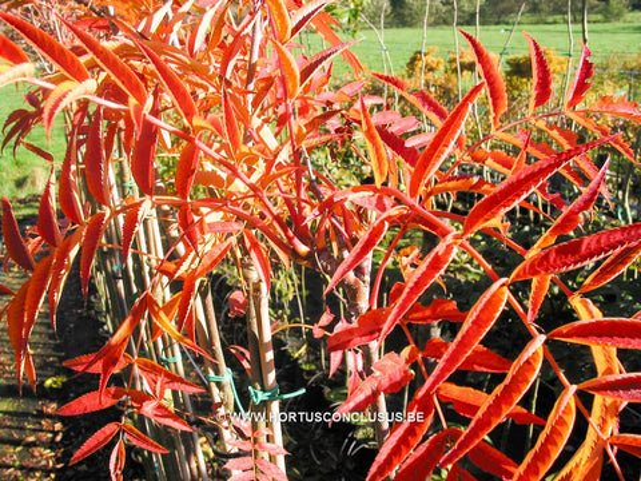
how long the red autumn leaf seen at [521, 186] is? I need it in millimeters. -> It's 119 mm long.
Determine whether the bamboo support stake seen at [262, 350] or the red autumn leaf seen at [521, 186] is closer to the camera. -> Pretty sure it's the red autumn leaf.
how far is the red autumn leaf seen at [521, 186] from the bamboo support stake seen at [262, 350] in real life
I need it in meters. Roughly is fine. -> Straight line: 0.42 m.
